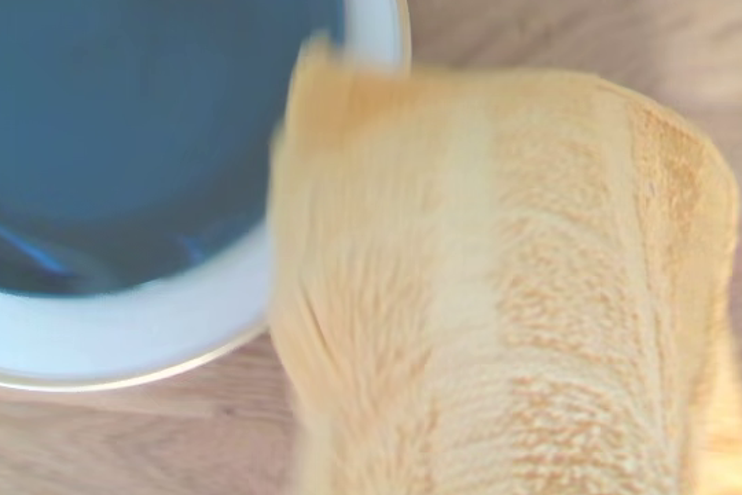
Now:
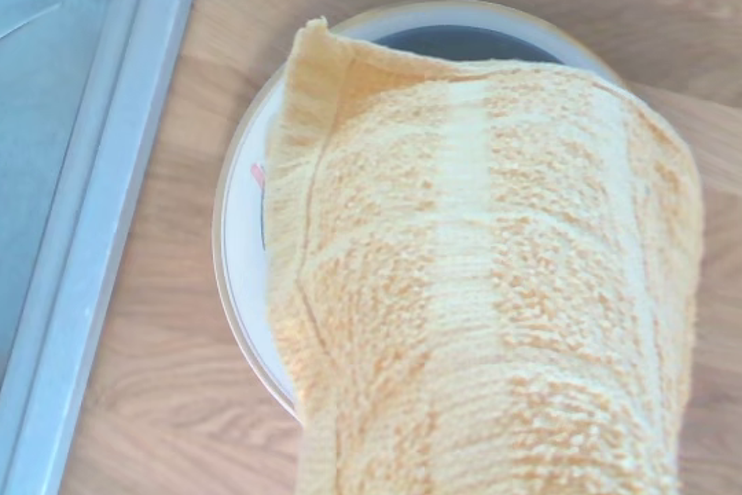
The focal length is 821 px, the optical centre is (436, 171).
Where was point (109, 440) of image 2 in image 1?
out of view
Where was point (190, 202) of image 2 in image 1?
out of view
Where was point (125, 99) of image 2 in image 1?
out of view
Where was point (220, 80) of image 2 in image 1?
out of view
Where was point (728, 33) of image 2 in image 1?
out of view
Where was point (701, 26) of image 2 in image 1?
out of view
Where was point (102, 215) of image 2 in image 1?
out of view
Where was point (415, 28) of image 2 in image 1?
out of view
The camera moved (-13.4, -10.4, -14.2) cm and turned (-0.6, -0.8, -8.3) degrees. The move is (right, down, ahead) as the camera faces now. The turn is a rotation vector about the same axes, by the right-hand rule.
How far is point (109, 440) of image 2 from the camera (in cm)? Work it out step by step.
Same point in image 1: out of view, so can't triangulate
Estimated depth ≈ 45.2 cm
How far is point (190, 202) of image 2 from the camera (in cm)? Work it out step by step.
Same point in image 1: out of view, so can't triangulate
Estimated depth ≈ 46.3 cm
